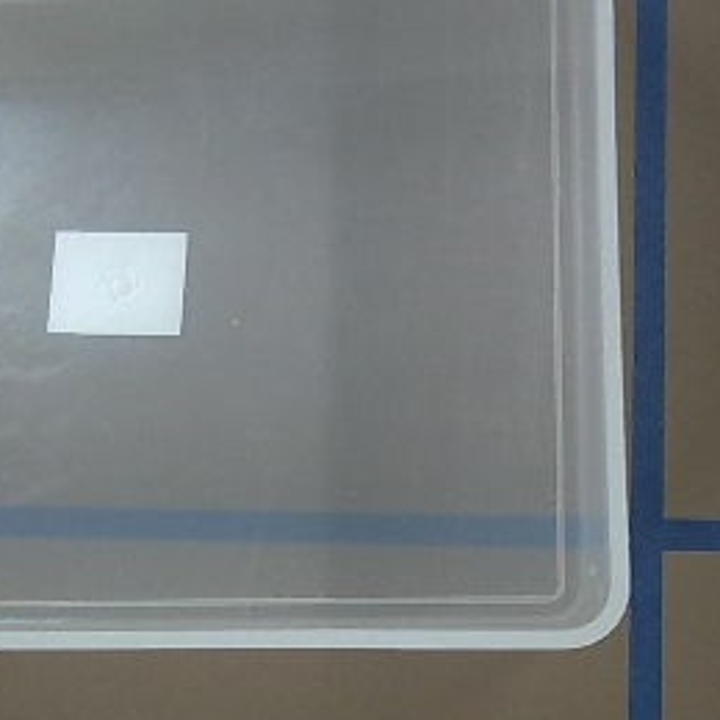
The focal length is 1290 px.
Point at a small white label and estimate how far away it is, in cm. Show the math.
Pixel: (114, 281)
Edges: (55, 281), (185, 285)
Span in the image = sqrt((185 - 55)**2 + (285 - 281)**2) = 130 px
Physical span ~ 4.3 cm
Depth = focal length * physical span / span in the image = 1290 * 4.3 / 130 = 42.7 cm
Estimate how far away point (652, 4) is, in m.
0.42
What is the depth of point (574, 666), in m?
0.40
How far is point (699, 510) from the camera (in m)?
0.40
